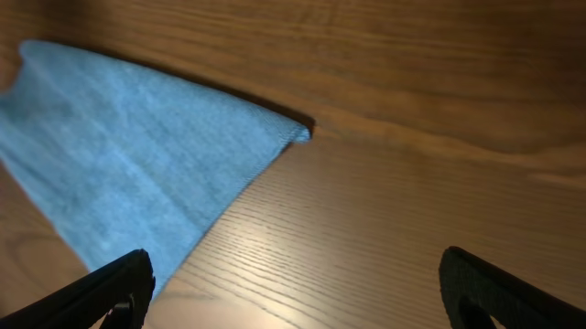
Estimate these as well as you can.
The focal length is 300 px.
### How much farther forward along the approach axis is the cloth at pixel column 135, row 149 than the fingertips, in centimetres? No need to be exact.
About 20 cm.

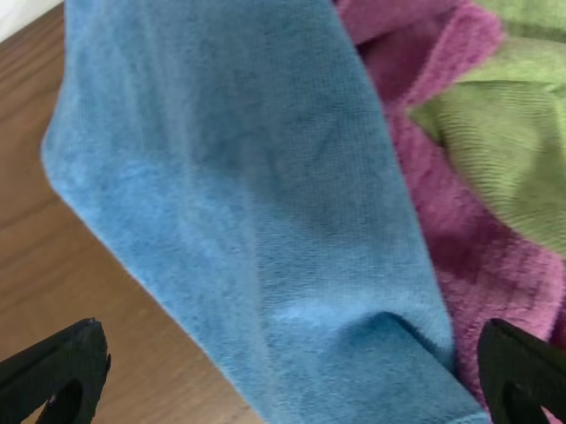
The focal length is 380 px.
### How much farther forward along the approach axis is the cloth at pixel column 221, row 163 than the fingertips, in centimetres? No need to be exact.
About 9 cm.

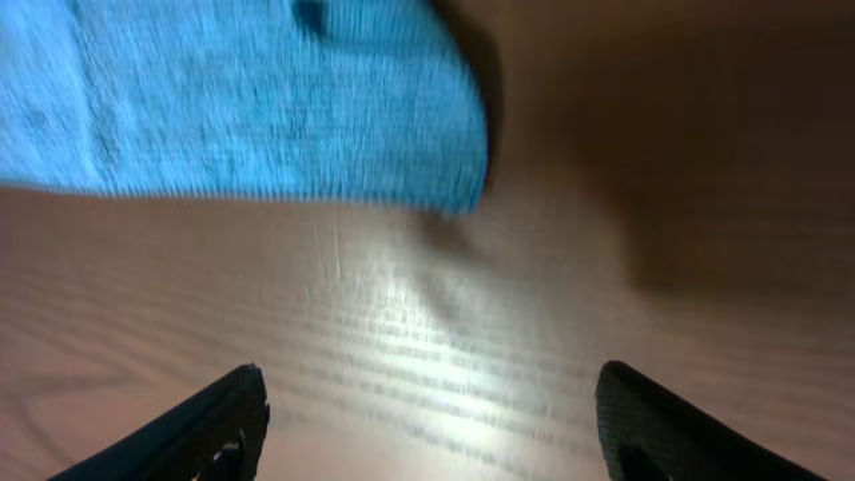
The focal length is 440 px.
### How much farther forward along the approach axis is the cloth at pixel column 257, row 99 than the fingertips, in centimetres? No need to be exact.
About 7 cm.

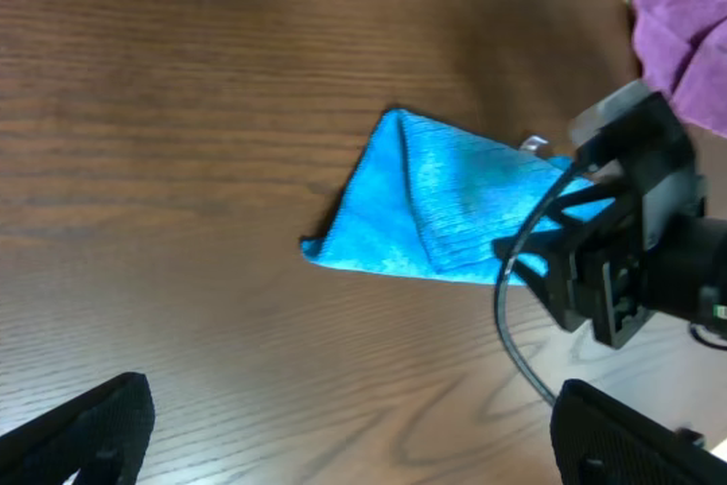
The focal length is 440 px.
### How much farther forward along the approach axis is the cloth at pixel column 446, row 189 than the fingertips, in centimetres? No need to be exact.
About 28 cm.

